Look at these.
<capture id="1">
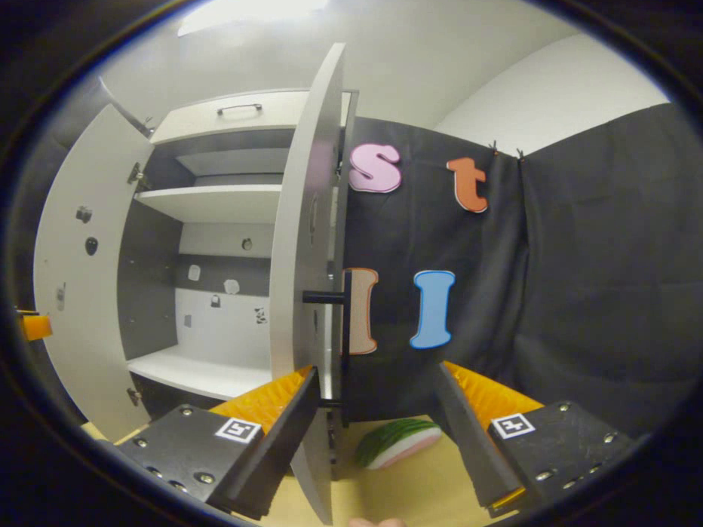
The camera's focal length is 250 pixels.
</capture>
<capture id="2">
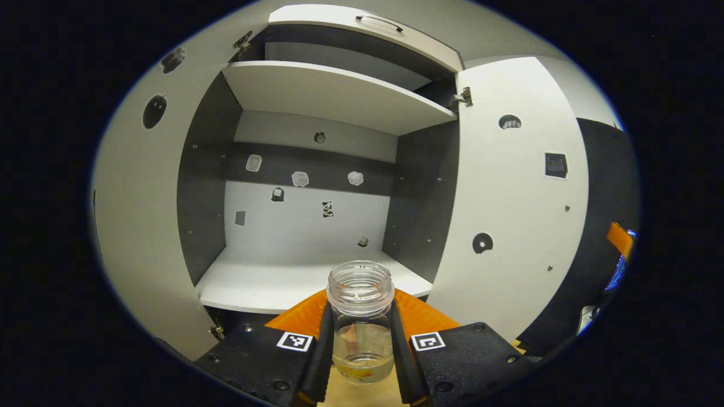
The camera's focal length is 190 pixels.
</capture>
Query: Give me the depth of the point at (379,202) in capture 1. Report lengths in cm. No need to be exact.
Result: 75 cm
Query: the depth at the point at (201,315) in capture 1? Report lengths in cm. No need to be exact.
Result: 61 cm
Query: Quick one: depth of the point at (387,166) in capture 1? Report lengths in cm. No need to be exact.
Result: 75 cm
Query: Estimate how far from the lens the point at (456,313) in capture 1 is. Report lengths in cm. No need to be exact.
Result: 76 cm
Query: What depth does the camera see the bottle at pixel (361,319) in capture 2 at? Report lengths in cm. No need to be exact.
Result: 9 cm
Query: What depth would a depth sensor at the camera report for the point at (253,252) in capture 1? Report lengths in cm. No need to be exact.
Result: 64 cm
